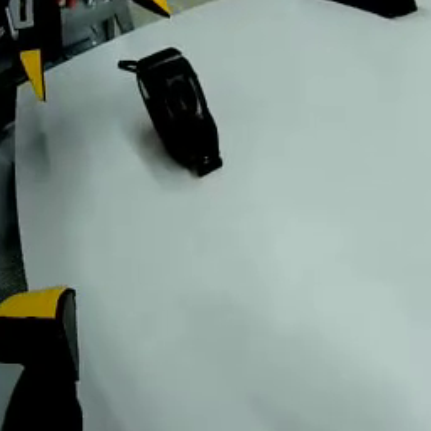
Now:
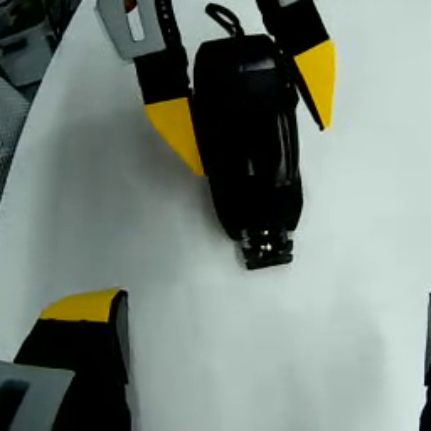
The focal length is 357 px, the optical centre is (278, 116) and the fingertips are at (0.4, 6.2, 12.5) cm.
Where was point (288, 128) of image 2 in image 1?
[196, 85]
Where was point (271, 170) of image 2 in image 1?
[193, 108]
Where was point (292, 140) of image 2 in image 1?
[200, 91]
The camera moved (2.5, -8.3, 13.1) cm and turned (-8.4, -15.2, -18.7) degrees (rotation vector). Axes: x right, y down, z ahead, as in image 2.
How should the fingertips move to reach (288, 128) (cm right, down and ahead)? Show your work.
Match in image 1: (196, 85)
Lens distortion: small
Without the rotation = (196, 85) rotated by (8.4, 15.2, 18.7) degrees = (313, 23)
Parallax in y = 23 - 128 = -105 px
Pixels from centre = 23 - 116 = -93 px
Depth = (focal length * move down - pixels from centre * move ahead) / parallax = (357 * (-8.3) - (-93) * 13.1) / (-105) = (-2963.1 - (-1218.3)) / (-105) = -1744.8 / (-105) = 16.6 cm
Right of the camera = (x - centre x) * depth / focal length = (288 - 278) * 16.6 / 357 = 0.5 cm
Down from the camera = (y - centre y) * depth / focal length = (128 - 116) * 16.6 / 357 = 0.6 cm
From the fingertips = (right, down, depth) - fingertips = (0.5, 0.6, 16.6) - (0.4, 6.2, 12.5) = (0.1, -5.6, 4.1) cm
Between the fingers? no
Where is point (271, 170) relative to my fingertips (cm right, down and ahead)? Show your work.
Match in image 1: (193, 108)
Lens distortion: small
Without the rotation = (193, 108) rotated by (8.4, 15.2, 18.7) degrees = (303, 45)
Parallax in y = 45 - 170 = -125 px
Pixels from centre = 45 - 116 = -71 px
Depth = (focal length * move down - pixels from centre * move ahead) / parallax = (357 * (-8.3) - (-71) * 13.1) / (-125) = (-2963.1 - (-930.1)) / (-125) = -2033 / (-125) = 16.3 cm
Right of the camera = (x - centre x) * depth / focal length = (271 - 278) * 16.3 / 357 = -0.3 cm
Down from the camera = (y - centre y) * depth / focal length = (170 - 116) * 16.3 / 357 = 2.5 cm
From the fingertips = (right, down, depth) - fingertips = (-0.3, 2.5, 16.3) - (0.4, 6.2, 12.5) = (-0.7, -3.7, 3.8) cm
Between the fingers? no
